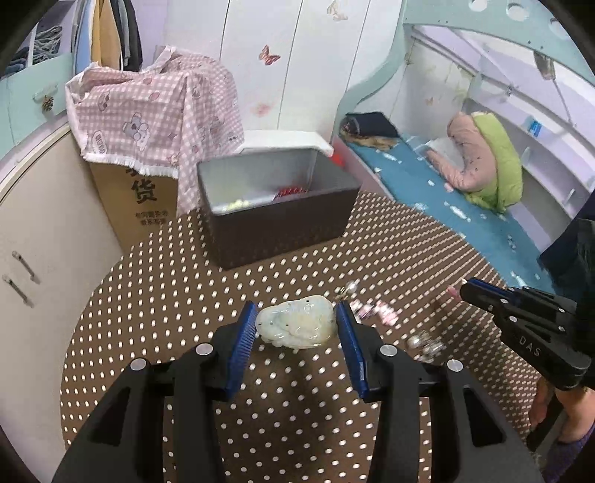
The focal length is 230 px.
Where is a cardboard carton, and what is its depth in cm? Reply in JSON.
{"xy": [138, 208], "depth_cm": 73.1}
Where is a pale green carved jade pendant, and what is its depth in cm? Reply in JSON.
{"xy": [296, 327], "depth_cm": 11.6}
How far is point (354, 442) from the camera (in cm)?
11.9
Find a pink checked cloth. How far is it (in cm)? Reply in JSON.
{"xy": [149, 108], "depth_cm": 45.7}
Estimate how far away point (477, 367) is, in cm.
16.2
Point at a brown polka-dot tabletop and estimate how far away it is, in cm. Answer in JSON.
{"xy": [179, 297], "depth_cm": 17.9}
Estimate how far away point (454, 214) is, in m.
0.931
